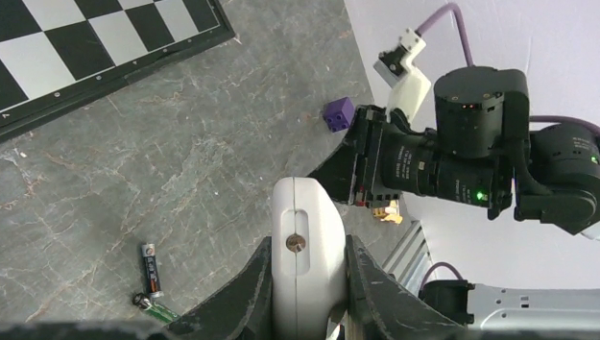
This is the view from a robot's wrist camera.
Depth estimate for the spot at pixel 210,316, please. No need to be exact.

8 cm.

Which object lies further away from the lens, the spot at pixel 58,314 or the spot at pixel 555,150?

The spot at pixel 555,150.

Which is at less depth: the spot at pixel 72,8 or the spot at pixel 407,225?

The spot at pixel 72,8.

